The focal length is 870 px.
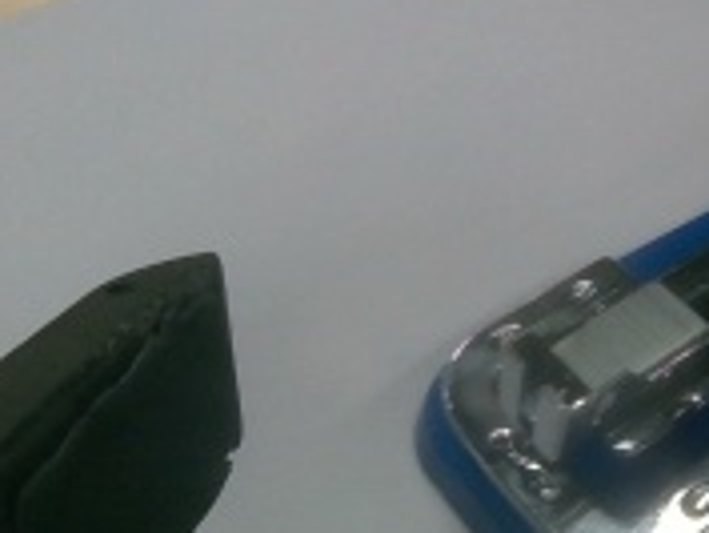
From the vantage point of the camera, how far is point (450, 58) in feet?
0.776

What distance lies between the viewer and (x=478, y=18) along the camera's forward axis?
0.815 feet

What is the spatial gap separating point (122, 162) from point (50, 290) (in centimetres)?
3.9

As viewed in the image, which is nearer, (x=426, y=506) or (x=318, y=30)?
(x=426, y=506)

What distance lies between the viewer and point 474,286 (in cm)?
18.3

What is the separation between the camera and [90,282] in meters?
0.194

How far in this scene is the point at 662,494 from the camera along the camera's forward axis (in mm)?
131

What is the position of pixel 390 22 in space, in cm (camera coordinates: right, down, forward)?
(1.1, -7.0, 25.0)

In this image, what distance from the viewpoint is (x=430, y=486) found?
154 millimetres

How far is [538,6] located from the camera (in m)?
0.251

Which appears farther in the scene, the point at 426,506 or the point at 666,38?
the point at 666,38

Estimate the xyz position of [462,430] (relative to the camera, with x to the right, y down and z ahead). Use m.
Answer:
(0.018, 0.027, 0.144)

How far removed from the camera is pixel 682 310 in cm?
13.2

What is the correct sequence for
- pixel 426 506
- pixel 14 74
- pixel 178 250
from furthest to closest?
pixel 14 74 → pixel 178 250 → pixel 426 506

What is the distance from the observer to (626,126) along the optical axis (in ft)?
0.700

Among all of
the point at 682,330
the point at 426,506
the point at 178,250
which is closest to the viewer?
the point at 682,330

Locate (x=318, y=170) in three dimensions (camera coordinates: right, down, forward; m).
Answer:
(-0.007, -0.023, 0.211)

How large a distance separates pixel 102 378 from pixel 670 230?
0.131m

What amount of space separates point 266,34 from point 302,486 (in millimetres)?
138

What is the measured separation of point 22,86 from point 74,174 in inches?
1.53

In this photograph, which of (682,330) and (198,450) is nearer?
(198,450)

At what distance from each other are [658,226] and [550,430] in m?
0.085

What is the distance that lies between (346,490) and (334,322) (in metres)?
0.037
